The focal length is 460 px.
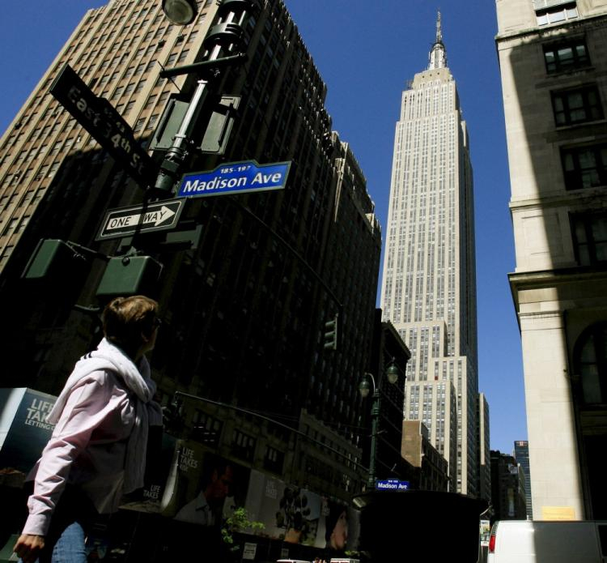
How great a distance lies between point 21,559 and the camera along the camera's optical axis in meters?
2.39

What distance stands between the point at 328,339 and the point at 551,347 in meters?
9.24

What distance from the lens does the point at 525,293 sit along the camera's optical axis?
59.2 feet

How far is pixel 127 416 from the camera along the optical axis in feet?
9.01

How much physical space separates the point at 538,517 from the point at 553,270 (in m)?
8.74

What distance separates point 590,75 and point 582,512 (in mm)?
18982

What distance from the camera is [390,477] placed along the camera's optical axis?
79875 millimetres

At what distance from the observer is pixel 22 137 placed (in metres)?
50.6

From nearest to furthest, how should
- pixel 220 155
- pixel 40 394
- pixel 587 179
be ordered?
1. pixel 220 155
2. pixel 587 179
3. pixel 40 394

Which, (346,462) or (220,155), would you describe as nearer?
(220,155)

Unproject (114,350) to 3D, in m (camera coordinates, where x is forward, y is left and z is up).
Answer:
(2.96, 1.21, -0.44)

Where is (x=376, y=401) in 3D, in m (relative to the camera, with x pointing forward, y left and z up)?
(17.61, -2.78, -4.54)

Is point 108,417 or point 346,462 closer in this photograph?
point 108,417

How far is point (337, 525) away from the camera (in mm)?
48344

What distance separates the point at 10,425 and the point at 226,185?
2144 cm

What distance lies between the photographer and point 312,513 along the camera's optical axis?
1720 inches

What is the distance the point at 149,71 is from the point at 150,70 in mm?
119

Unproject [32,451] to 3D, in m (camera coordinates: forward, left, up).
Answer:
(22.33, 13.01, -8.17)

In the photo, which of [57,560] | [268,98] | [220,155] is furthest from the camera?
[268,98]

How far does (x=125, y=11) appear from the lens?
5872 centimetres

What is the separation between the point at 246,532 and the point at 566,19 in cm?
3853

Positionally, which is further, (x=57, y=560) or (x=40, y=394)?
(x=40, y=394)

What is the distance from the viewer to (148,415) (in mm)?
3027
